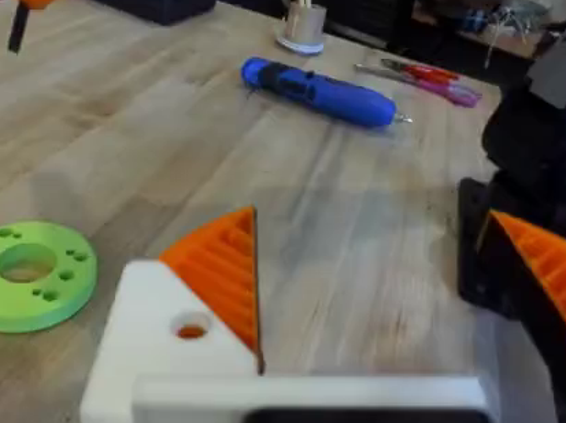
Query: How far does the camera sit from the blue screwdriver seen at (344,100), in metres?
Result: 0.618 m
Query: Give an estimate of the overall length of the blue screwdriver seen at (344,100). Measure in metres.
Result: 0.208 m
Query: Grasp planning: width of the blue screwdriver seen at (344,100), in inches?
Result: 1.7 in
